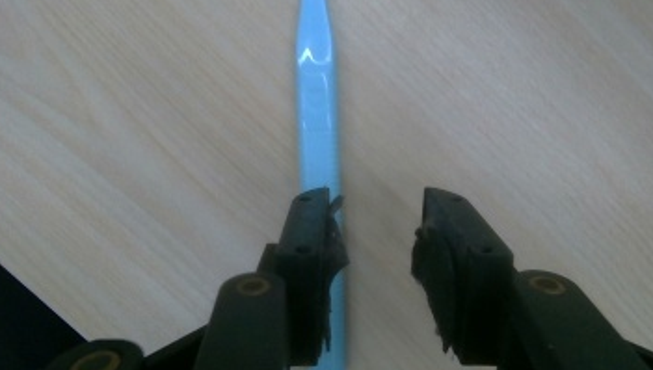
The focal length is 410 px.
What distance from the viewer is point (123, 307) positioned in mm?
150

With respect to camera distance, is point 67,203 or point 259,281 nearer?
point 259,281

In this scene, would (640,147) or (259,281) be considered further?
(640,147)

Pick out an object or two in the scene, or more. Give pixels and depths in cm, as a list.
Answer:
- toothbrush (319,110): 12.7 cm

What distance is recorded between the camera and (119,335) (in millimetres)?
151

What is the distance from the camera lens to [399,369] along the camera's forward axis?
5.72 inches

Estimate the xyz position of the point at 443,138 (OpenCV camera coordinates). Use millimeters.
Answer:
(39, -15, 133)

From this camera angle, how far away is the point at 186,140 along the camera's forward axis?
0.139 m

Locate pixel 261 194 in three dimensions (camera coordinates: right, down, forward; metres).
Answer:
(-0.022, 0.003, 0.140)

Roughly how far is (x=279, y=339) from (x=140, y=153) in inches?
4.19

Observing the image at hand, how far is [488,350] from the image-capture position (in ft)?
0.242

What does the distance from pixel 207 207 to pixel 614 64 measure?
14.2 cm

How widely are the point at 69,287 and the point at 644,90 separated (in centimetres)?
21.0

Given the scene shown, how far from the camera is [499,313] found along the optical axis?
0.072 metres

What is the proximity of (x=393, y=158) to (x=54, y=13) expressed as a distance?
0.121 metres

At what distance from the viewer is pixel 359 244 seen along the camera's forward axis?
0.458 feet

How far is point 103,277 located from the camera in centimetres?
14.9

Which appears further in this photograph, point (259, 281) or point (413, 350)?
point (413, 350)
